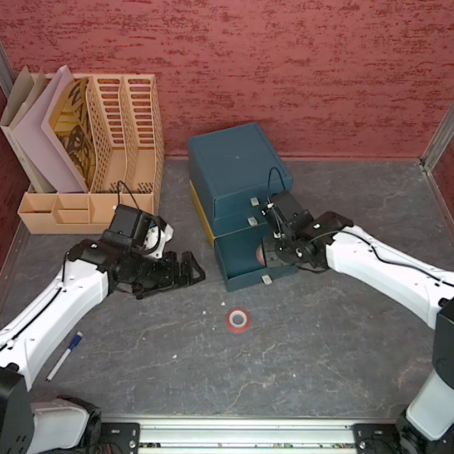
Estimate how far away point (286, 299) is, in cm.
95.1
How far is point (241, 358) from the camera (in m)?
0.862
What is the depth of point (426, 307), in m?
0.491
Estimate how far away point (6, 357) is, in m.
0.436
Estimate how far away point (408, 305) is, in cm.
52.4
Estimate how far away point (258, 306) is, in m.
0.937
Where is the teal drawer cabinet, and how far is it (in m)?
(233, 172), 0.904 m
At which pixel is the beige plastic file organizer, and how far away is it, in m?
(119, 166), 1.193 m
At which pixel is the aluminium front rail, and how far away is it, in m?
(171, 446), 0.765 m
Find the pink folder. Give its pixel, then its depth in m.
(52, 173), 1.007 m
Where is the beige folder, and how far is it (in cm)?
(36, 183), 101.0 cm
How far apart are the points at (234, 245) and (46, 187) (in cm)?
49.6
